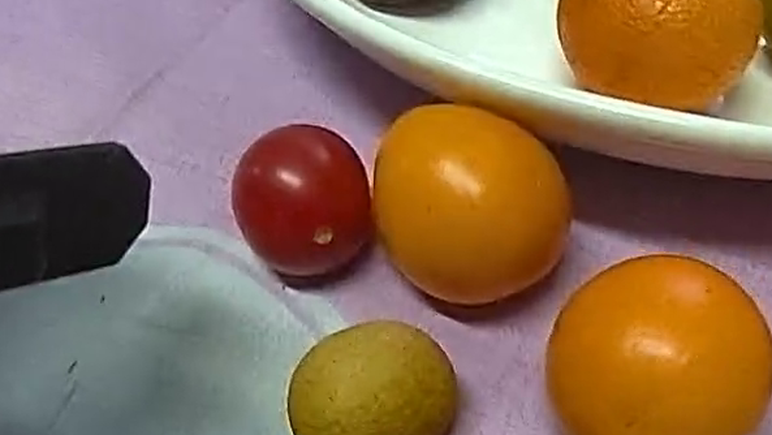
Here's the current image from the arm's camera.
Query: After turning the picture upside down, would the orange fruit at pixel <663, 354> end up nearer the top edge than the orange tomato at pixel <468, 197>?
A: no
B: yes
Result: B
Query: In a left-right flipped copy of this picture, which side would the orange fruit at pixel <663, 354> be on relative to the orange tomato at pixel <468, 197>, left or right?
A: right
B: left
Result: B
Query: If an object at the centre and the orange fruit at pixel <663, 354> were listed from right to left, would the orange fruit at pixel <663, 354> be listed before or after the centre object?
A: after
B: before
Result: B
